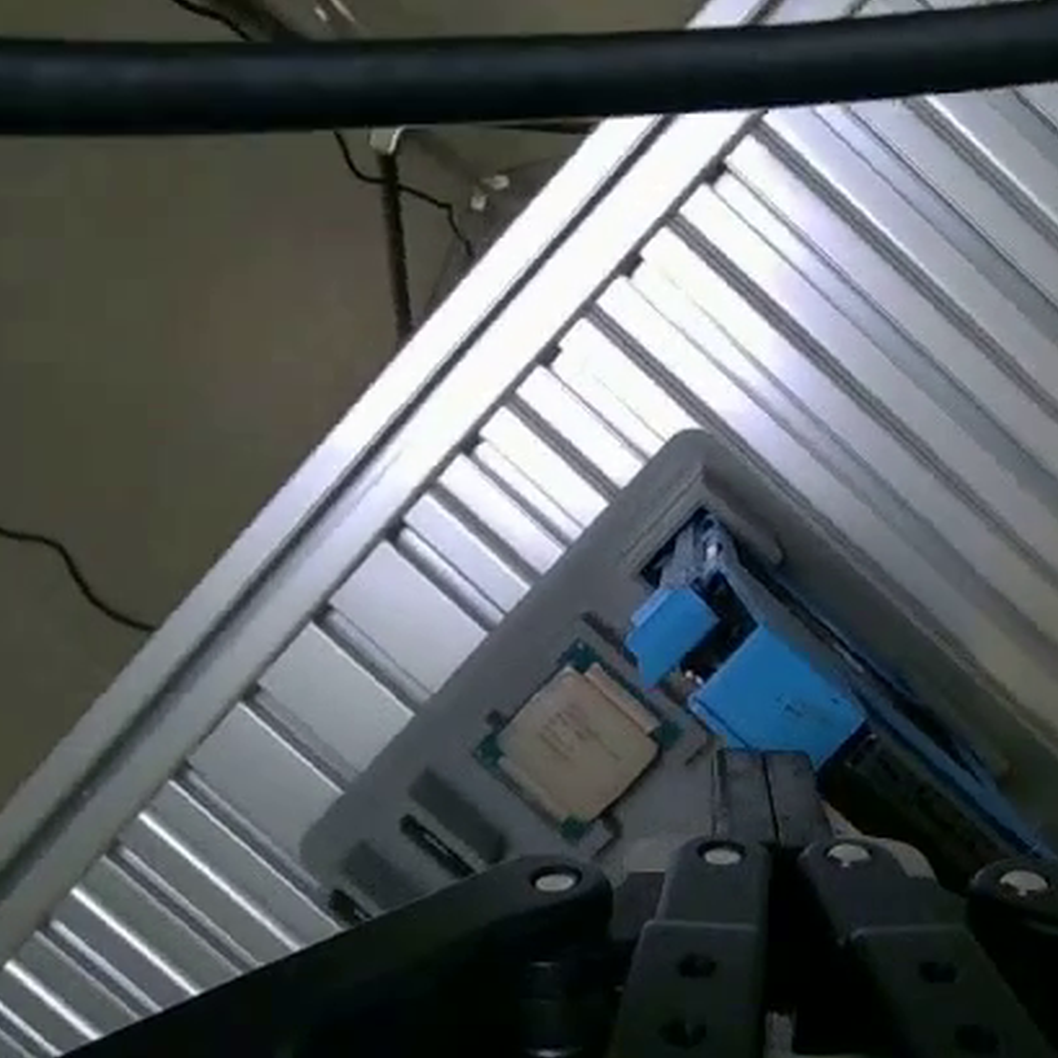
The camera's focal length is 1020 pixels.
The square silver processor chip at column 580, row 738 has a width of 1.9in.
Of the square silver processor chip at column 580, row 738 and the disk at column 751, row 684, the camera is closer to the disk.
